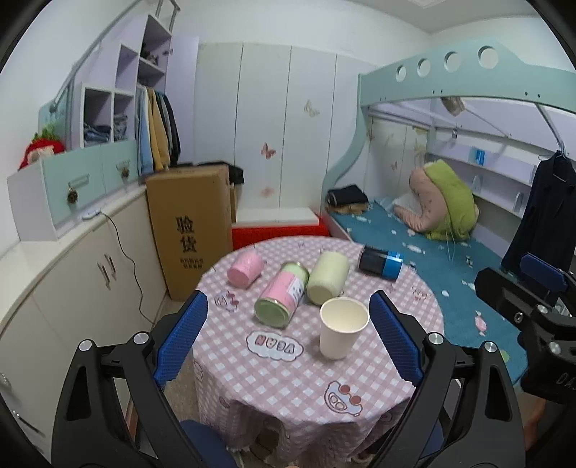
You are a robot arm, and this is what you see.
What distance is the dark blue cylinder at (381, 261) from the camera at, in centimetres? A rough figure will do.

around 51cm

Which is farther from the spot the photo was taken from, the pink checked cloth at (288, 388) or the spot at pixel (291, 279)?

the spot at pixel (291, 279)

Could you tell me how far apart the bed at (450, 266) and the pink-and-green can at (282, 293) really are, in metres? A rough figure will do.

around 1.22m

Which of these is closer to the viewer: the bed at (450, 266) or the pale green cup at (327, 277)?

the pale green cup

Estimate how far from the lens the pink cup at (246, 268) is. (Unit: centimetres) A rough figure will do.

around 47cm

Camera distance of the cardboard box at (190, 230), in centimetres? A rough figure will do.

around 117cm

